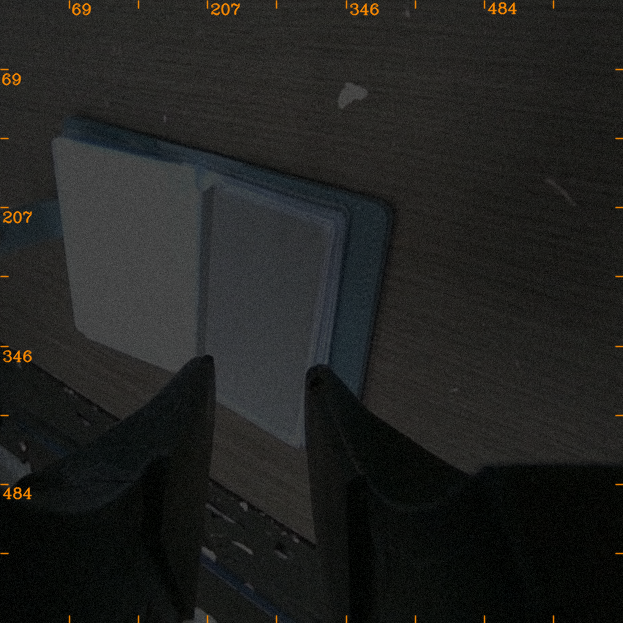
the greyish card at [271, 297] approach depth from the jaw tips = 54 mm.
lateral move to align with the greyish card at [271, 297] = 4 mm to the right.
